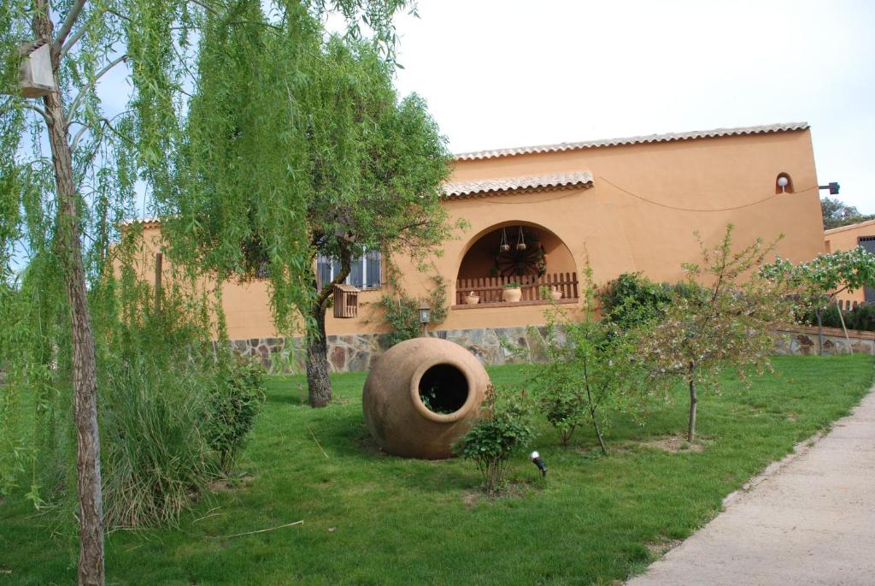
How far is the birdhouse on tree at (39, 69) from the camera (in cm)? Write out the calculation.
Endpoints: (31, 42), (39, 97)
Real span: about 28.2 cm
Span in the image = sqrt((39 - 31)^2 + (97 - 42)^2) = 56 px
Focal length: about 680 px
Distance = focal length * real span / span in the image = 680 * 28.2 / 56 = 342.4 cm
